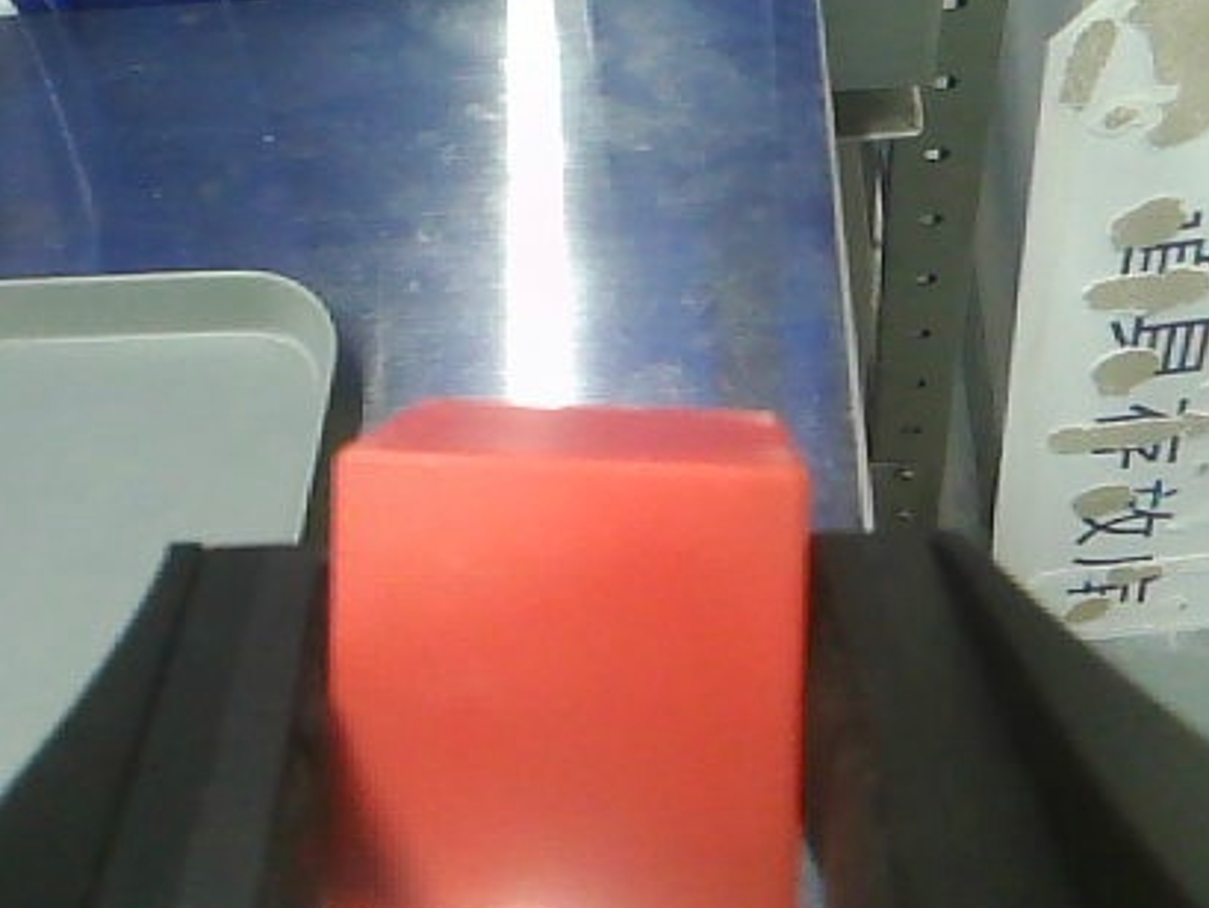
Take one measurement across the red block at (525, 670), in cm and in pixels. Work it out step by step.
True size: about 3.3 cm
Endpoints: (332, 666), (800, 676)
Apparent size = sqrt((800 - 332)^2 + (676 - 666)^2) = 468 px
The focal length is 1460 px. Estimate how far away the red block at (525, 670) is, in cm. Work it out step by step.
Distance = focal length * true size / apparent size = 1460 * 3.3 / 468 = 10.3 cm
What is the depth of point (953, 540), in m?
0.109
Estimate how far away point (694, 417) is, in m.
0.116
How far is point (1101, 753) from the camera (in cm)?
8.1
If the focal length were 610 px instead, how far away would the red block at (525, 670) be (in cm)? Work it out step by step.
Distance = focal length * true size / apparent size = 610 * 3.3 / 468 = 4.3 cm
